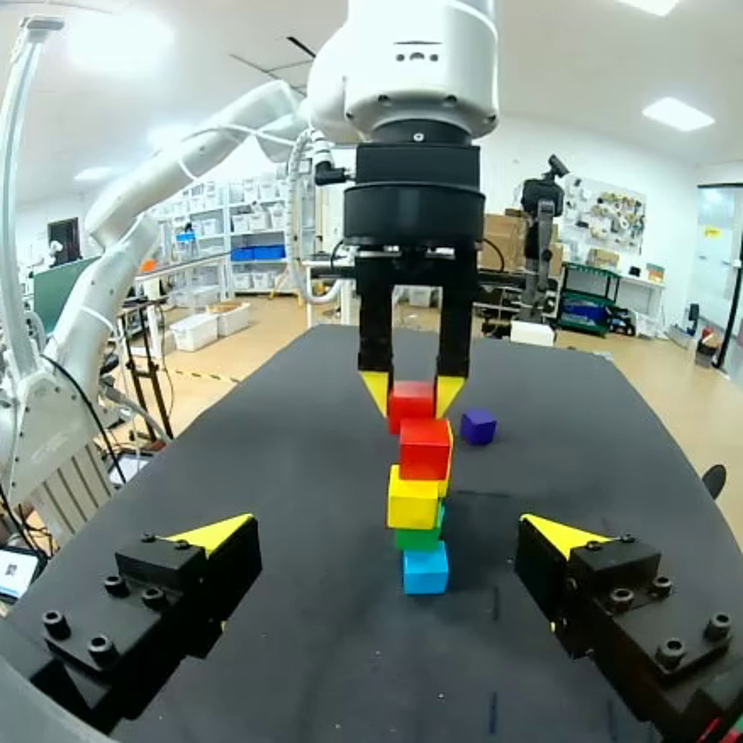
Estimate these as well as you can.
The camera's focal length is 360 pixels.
[INFO] required jaw opening for the red cube seen at (x=426, y=436): 2.9 cm
[INFO] distance the red cube seen at (x=426, y=436) to the yellow cube seen at (x=411, y=499): 3.9 cm
[INFO] the purple cube seen at (x=479, y=423)/the yellow cube seen at (x=411, y=499) closer to camera: the yellow cube
